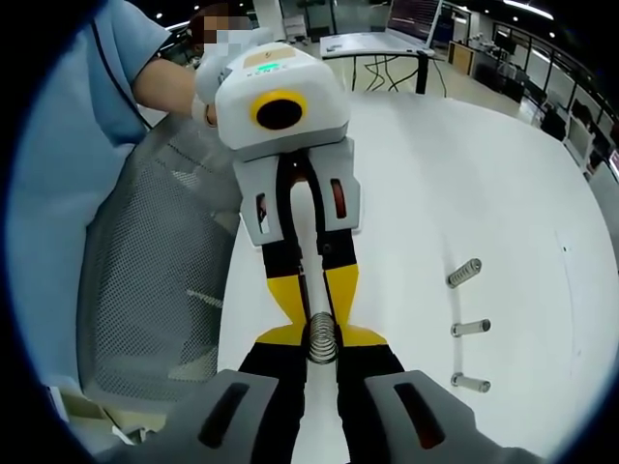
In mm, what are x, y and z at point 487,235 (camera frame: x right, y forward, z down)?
(233, 210, -1)

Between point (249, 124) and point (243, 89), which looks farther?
point (249, 124)

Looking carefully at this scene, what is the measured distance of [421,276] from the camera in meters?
0.203

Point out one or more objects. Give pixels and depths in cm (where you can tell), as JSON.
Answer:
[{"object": "spring", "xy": [323, 340], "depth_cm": 10.1}, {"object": "mesh chair", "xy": [154, 290]}]

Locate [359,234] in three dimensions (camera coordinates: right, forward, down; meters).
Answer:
(0.049, 0.240, -0.002)

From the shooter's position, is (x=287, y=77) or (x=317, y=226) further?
(x=317, y=226)

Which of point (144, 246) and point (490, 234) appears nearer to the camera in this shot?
point (144, 246)

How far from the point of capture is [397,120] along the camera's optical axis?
0.351m

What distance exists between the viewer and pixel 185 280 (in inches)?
8.44

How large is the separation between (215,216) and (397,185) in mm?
268

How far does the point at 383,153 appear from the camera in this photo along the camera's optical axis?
0.303 meters

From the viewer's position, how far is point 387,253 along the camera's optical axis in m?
0.223

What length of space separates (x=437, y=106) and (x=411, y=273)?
45.5 centimetres

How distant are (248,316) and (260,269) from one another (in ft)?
0.192

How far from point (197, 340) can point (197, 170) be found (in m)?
0.240

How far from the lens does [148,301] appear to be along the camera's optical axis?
16.5 cm

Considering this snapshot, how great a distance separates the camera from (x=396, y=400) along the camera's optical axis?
4.3 cm

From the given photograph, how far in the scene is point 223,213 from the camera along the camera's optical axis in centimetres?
29.2
